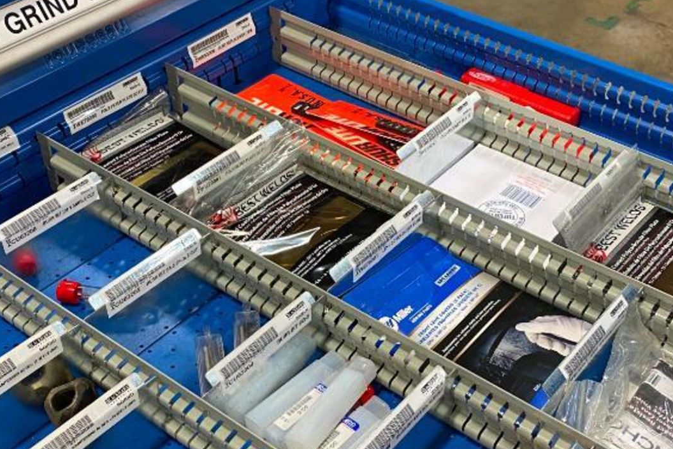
Q1. Kindly provide the distance between the spot at pixel (257, 403) and the white plastic bottle at pixel (266, 376). I need it in inches. Format: JSON
A1. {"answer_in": 1.0}

Q2. What's the distance to the spot at pixel (201, 321) from the camera position? I need it in inches. Format: JSON
A2. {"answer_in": 47.1}

Q3. Say the depth of the blue miller package. I need it in inches. Format: JSON
A3. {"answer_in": 46.2}

Q4. Estimate how far from the lens the spot at pixel (470, 308) is. I need it in inches. Format: JSON
A4. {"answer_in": 46.5}

Q5. How far away from the viewer does the clear plastic bag at pixel (649, 407) sit? I need it in inches. Format: JSON
A5. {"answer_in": 42.5}

Q6. Along the viewing direction, how far away is the white plastic bottle at pixel (266, 376)? I need it in inches. Format: JSON
A6. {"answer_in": 43.3}

Q7. How much distance separates the camera from the spot at pixel (257, 403)? I need it in inches. Format: JSON
A7. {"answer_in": 43.0}

